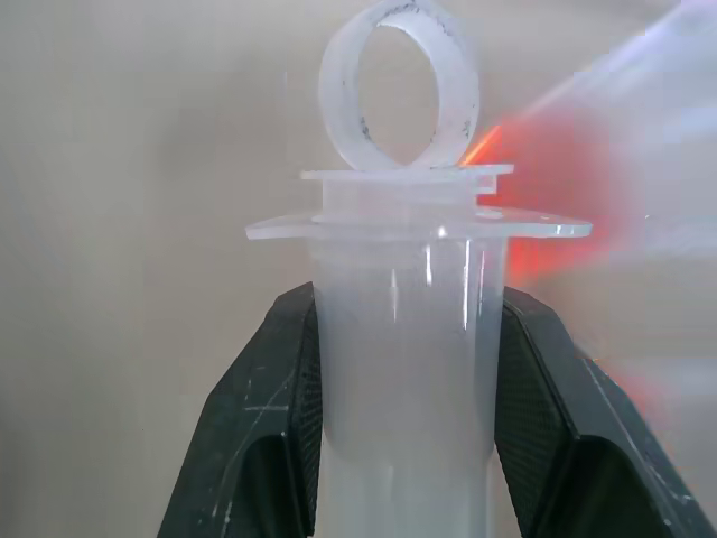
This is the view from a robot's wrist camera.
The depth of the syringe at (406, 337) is 7.8 centimetres.
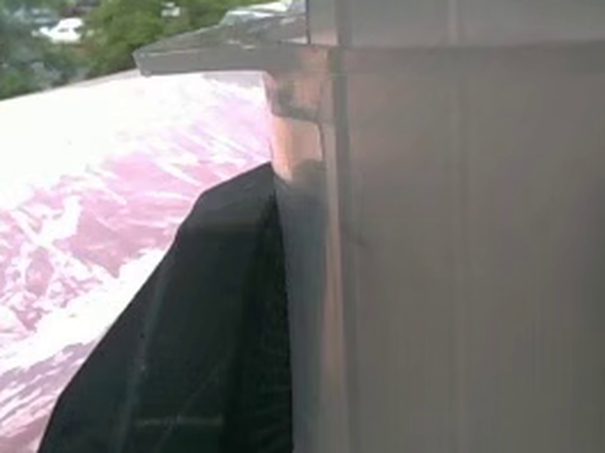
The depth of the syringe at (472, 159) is 7.4 centimetres.
